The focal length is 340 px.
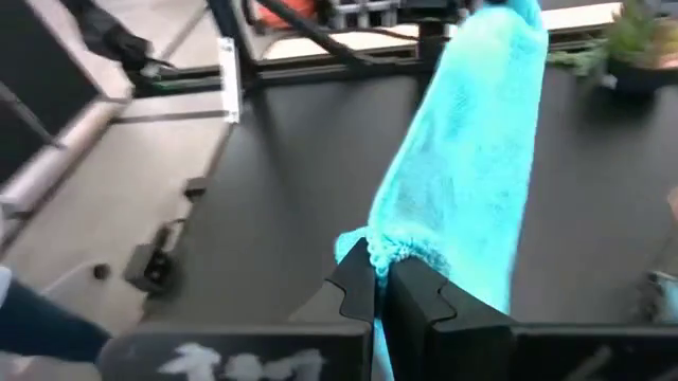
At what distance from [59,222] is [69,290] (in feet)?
1.625

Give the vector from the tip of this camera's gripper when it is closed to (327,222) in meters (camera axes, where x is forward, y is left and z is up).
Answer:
(0.336, 0.027, -0.023)

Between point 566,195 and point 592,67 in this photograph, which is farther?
point 592,67

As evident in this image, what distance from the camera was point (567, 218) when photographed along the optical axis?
394mm

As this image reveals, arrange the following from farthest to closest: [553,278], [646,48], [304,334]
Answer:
[646,48]
[553,278]
[304,334]

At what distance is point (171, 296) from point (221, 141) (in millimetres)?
283

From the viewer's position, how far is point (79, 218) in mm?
1814

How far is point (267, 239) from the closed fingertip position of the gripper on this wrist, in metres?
0.354

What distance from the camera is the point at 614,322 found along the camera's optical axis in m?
0.321

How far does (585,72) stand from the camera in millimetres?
540

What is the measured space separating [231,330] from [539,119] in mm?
572

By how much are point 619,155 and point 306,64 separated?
1.750ft

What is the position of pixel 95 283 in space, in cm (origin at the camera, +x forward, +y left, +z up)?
(153.2, 110.9, -41.6)

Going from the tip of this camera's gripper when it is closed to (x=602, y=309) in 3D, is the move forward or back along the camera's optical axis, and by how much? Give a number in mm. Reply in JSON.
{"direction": "forward", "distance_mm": 218}

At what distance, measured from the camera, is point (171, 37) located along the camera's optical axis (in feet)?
9.009

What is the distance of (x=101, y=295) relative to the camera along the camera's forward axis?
1.490 meters

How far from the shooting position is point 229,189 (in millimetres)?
514

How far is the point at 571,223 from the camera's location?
389 millimetres

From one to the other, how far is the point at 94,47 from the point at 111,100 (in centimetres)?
221.5

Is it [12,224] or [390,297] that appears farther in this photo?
[12,224]

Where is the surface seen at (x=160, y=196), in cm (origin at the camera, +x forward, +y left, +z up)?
(182.7, 96.8, -2.8)

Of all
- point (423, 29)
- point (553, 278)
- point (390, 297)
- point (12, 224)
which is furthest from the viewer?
point (12, 224)

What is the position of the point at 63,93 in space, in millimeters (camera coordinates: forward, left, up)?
(2161, 1775, 623)

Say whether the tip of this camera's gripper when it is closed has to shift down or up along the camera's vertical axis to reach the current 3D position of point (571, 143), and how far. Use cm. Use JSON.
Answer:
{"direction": "up", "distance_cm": 8.4}

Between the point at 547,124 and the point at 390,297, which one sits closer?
the point at 390,297

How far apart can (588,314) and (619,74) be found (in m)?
0.355

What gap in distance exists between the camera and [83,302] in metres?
1.477
